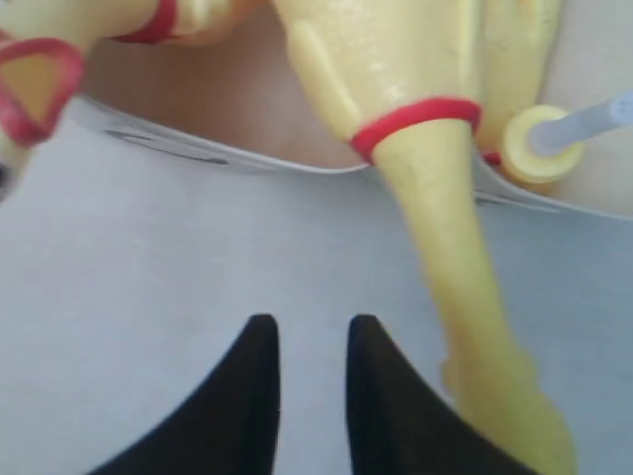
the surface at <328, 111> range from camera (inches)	8.5
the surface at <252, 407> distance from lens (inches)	3.2
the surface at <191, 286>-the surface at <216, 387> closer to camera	surface at <216, 387>
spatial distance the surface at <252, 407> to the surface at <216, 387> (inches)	0.3
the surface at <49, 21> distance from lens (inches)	6.2
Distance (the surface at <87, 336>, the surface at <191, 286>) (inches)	2.6
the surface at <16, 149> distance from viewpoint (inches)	4.6
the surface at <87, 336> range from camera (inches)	13.0
